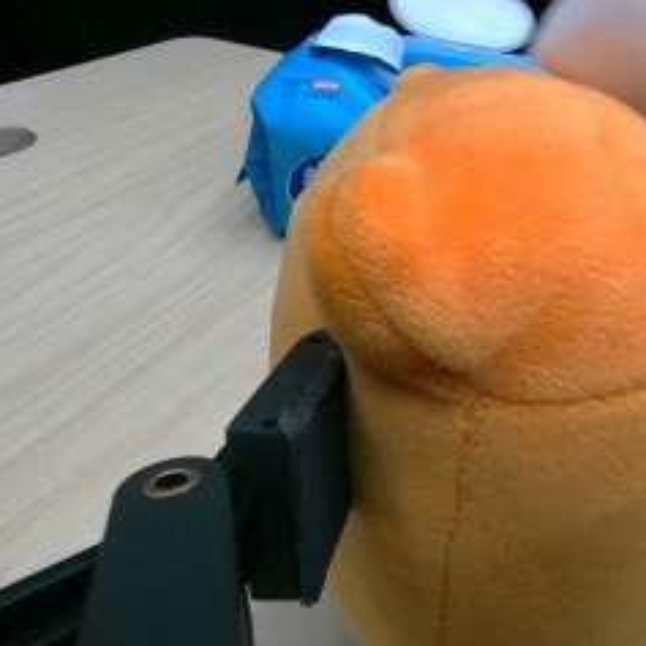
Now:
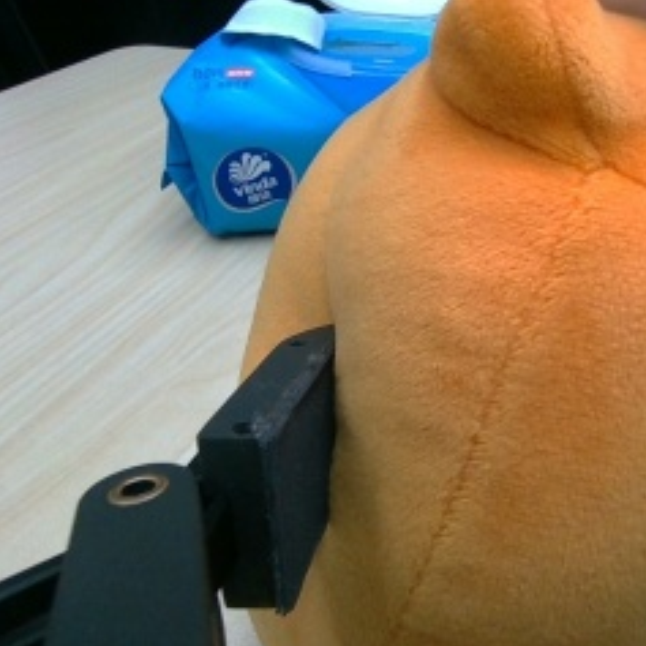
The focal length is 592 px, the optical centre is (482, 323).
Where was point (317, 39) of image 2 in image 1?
[397, 61]
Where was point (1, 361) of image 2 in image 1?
[74, 330]
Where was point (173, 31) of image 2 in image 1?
[218, 21]
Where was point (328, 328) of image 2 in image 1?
hidden
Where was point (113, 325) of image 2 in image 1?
[180, 308]
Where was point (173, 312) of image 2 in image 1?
[237, 302]
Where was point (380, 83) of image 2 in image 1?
hidden
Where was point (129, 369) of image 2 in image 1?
[196, 352]
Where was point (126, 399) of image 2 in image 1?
[194, 380]
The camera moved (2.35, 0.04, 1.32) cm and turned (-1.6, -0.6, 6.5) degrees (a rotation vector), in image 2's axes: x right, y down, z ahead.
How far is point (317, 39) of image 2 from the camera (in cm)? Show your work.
Same point in image 1: (397, 61)
Lens distortion: small
With the camera's turn undone = (397, 61) rotated by (1.6, 0.6, -6.5) degrees = (372, 53)
Disparity in x = 372 - 317 = 55 px
Pixels from centre = 372 - 482 = -110 px
Depth = (focal length * move right - pixels from centre * move ahead) / disparity = (592 * 2.35 - (-110) * 1.32) / 55 = (1391.2 - (-145.2)) / 55 = 1536.4 / 55 = 27.9 cm
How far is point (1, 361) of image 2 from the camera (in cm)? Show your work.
Same point in image 1: (74, 330)
Lens distortion: small
With the camera's turn undone = (74, 330) rotated by (1.6, 0.6, -6.5) degrees = (86, 359)
Disparity in x = 86 - 1 = 85 px
Pixels from centre = 86 - 482 = -396 px
Depth = (focal length * move right - pixels from centre * move ahead) / disparity = (592 * 2.35 - (-396) * 1.32) / 85 = (1391.2 - (-522.72)) / 85 = 1913.92 / 85 = 22.5 cm
